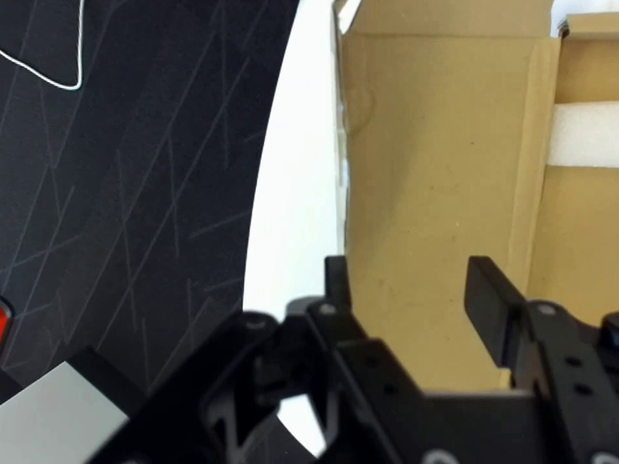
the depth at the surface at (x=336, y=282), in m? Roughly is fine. The depth is 0.14 meters.
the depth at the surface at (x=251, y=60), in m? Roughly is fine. The depth is 1.11 meters.
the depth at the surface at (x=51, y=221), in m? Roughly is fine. The depth is 1.49 meters.
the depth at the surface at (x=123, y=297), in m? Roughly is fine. The depth is 1.48 meters.
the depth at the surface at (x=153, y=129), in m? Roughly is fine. The depth is 1.26 meters.
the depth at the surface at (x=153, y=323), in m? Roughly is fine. The depth is 1.47 meters.
